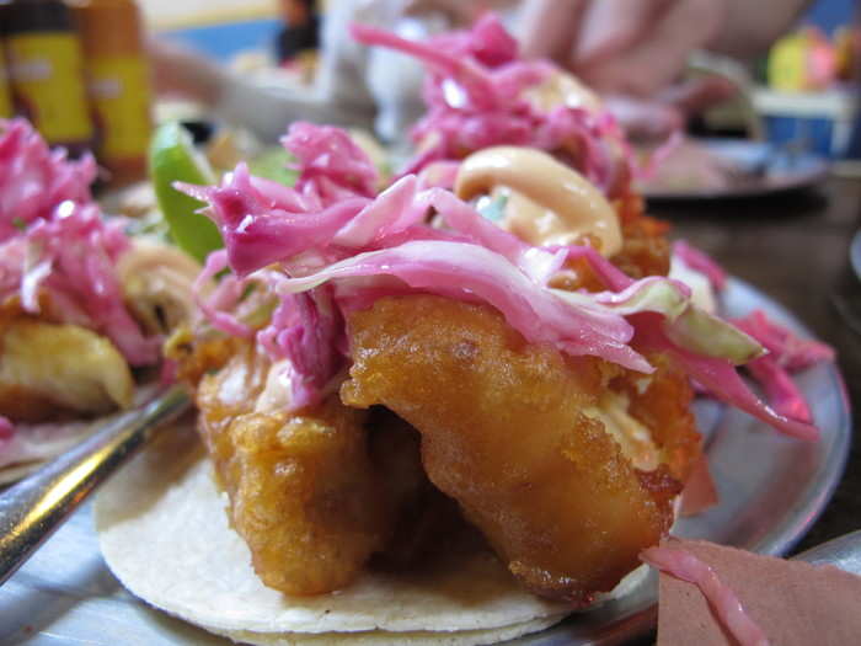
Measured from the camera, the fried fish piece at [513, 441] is 10 inches away.
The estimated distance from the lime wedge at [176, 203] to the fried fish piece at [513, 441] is 6 inches.
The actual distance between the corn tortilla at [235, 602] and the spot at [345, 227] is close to 3 inches.
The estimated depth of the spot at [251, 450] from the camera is 10 inches.
